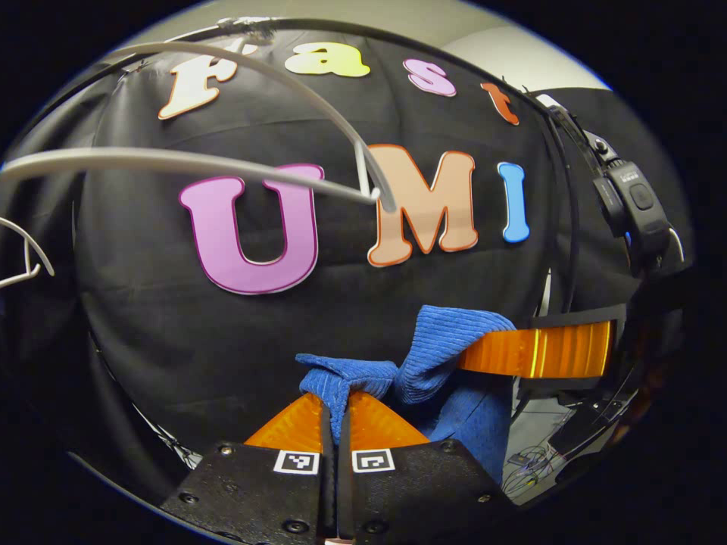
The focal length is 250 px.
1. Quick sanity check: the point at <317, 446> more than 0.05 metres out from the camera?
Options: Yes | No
Yes
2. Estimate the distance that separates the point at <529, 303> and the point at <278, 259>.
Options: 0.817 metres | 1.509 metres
0.817 metres
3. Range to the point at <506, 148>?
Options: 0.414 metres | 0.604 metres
0.604 metres
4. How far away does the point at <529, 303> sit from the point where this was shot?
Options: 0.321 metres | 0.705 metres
0.705 metres
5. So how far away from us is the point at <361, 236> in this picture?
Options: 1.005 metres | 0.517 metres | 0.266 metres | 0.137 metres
0.517 metres
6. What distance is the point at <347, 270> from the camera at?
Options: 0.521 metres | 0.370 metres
0.521 metres
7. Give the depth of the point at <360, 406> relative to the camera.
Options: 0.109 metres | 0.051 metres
0.109 metres
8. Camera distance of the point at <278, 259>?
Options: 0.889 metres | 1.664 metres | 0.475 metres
0.475 metres
